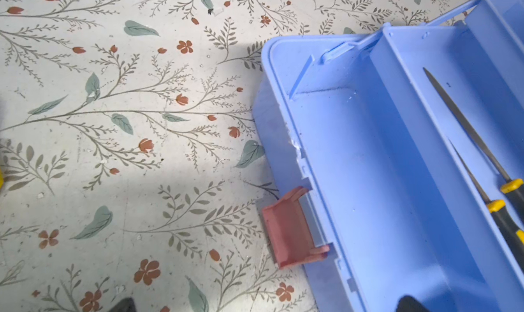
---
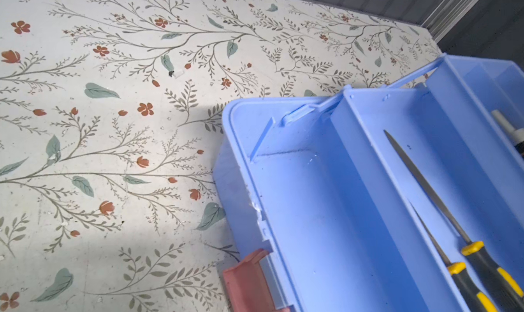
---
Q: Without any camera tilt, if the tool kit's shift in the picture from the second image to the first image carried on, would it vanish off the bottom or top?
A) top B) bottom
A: A
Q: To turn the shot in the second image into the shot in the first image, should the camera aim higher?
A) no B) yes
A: A
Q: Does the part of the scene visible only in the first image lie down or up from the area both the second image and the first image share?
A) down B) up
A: A
